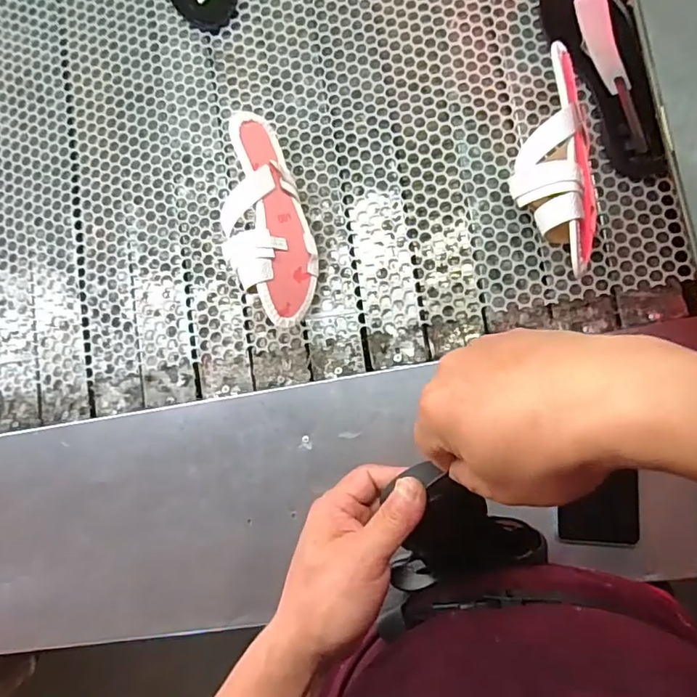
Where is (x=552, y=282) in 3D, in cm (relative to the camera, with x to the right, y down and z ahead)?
(21.6, -7.0, 54.2)

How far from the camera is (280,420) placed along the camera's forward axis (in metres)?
0.546

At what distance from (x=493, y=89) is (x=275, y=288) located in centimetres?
33.0

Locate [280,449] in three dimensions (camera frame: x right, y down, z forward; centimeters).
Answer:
(-7.2, 10.8, 54.4)

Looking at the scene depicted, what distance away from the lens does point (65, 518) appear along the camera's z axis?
0.580m

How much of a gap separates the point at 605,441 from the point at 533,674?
14.2 centimetres

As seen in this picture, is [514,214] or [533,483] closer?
[533,483]

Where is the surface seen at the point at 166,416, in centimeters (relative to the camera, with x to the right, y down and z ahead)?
(-19.8, 7.4, 55.6)

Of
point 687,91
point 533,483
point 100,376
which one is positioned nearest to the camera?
point 533,483

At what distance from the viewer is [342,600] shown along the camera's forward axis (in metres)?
0.287

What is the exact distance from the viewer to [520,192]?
502mm

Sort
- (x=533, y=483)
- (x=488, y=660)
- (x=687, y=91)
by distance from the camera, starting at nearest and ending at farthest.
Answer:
(x=533, y=483) → (x=488, y=660) → (x=687, y=91)

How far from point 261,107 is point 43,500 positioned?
0.519 meters

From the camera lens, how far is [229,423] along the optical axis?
1.814 ft

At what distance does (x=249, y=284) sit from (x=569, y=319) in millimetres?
338

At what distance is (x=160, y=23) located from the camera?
24.97 inches

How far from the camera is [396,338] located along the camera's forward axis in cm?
56.4

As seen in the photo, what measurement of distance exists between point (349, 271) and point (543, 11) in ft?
1.168

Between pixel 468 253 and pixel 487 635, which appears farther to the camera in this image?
pixel 468 253

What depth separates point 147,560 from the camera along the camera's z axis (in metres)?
0.560

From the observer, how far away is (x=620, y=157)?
0.542m

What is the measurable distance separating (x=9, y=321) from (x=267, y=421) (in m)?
0.358

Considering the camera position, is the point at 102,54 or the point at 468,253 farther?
the point at 102,54
